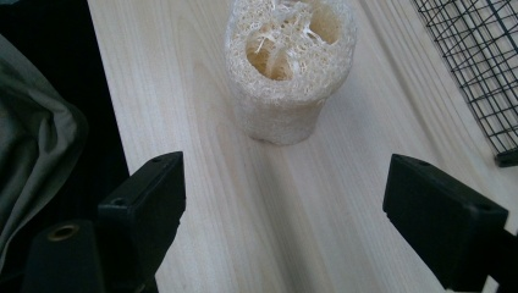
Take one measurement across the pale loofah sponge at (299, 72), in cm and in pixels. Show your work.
True size ≈ 5.5 cm
Edge pixels: (227, 72), (348, 72)
Size in pixels = 348 − 227 = 121 px
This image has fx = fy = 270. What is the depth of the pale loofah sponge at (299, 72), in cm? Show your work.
Distance = focal length × true size ÷ size in pixels = 270 × 5.5 ÷ 121 = 12.3 cm
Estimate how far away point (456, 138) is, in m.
0.18
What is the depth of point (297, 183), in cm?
18.1
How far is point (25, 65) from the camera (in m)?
0.30
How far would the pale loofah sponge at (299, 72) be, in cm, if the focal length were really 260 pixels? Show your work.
Distance = focal length × true size ÷ size in pixels = 260 × 5.5 ÷ 121 = 11.8 cm
